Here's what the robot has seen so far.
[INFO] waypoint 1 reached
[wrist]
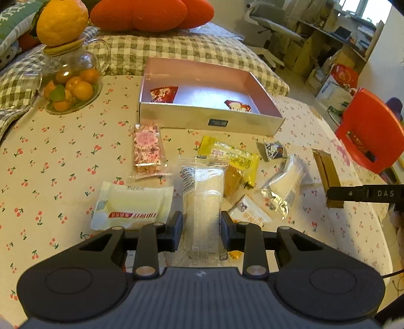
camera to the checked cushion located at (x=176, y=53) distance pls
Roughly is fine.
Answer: 0.38 m
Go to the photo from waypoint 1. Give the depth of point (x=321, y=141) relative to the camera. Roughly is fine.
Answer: 0.40 m
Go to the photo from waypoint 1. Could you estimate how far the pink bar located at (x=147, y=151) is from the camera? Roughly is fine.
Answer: 0.23 m
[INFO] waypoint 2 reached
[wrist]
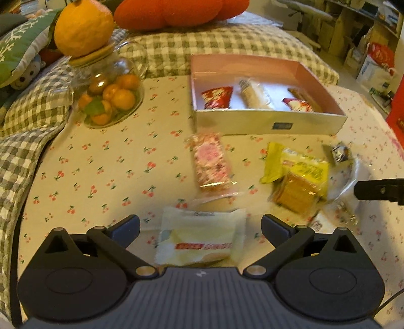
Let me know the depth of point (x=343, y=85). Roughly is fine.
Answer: 1.08 m
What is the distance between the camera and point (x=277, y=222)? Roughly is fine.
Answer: 0.11 m
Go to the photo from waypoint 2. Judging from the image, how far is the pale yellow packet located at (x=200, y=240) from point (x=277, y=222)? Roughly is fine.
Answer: 0.09 m
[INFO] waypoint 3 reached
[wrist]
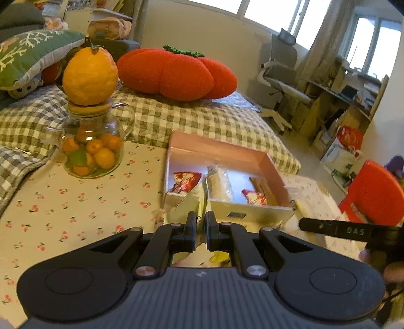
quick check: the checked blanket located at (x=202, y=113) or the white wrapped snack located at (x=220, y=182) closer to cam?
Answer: The white wrapped snack
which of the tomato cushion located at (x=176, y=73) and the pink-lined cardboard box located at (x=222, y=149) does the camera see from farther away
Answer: The pink-lined cardboard box
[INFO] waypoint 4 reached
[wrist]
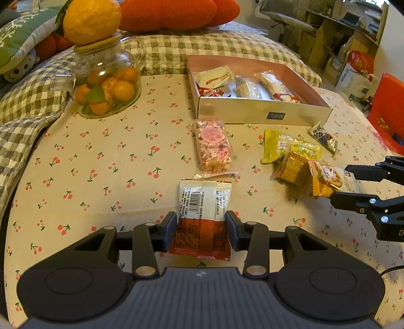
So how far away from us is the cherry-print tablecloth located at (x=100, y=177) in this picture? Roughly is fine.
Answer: 0.21 m
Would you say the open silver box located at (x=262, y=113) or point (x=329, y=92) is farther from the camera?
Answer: Point (x=329, y=92)
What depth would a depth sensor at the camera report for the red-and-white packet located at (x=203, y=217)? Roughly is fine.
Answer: 0.15 m
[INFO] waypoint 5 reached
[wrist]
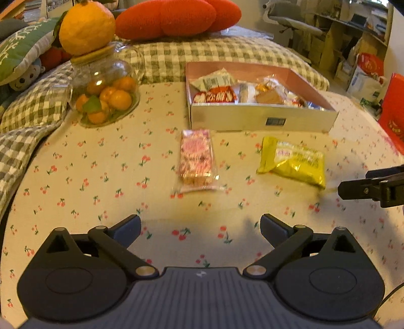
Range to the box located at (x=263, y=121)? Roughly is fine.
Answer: 0.26 m
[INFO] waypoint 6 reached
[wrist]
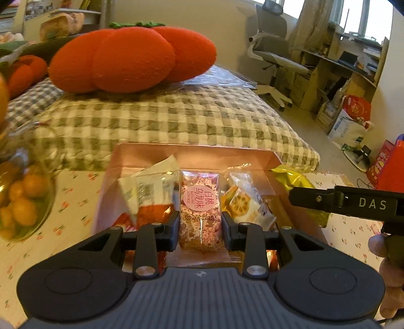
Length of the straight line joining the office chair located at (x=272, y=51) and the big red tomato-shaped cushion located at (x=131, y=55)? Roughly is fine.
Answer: 1.82 m
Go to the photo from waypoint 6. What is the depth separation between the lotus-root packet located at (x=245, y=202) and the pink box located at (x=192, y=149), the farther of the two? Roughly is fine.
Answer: 0.06 m
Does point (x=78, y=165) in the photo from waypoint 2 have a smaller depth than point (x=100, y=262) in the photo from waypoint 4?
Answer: No
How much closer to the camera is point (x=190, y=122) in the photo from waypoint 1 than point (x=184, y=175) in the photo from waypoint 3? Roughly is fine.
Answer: 0.04 m
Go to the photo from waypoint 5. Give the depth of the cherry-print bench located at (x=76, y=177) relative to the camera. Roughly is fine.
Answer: 0.22 m
